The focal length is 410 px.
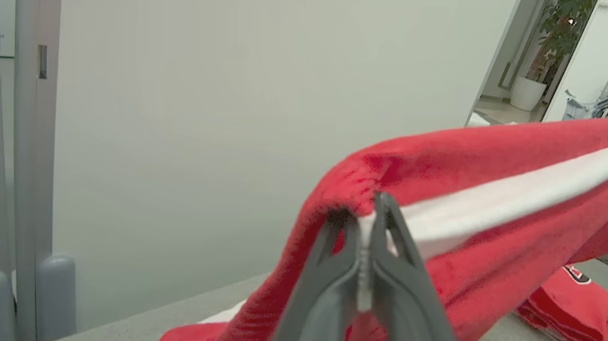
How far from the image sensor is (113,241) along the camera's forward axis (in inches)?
23.06

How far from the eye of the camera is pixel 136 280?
64.2 centimetres

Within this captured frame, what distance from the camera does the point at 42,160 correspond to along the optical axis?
48.5cm

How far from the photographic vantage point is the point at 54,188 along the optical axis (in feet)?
1.661

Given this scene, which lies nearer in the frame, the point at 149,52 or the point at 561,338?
the point at 561,338

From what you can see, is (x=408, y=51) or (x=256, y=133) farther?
(x=408, y=51)

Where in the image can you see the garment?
(485, 172)

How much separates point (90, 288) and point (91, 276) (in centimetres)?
2.1

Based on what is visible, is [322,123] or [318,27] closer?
[318,27]

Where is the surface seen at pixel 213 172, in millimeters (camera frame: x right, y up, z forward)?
(-136, -3, 633)

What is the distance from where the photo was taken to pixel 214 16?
52.4 cm

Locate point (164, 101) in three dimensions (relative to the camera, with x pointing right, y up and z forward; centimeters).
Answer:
(-17.6, 8.7, 53.7)

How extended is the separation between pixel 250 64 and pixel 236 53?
1.05 inches

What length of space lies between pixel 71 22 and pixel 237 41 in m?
0.189

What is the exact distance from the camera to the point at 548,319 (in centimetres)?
38.9

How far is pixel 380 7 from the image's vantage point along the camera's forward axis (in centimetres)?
68.0

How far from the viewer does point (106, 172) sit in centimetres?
53.5

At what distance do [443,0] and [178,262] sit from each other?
0.683 meters
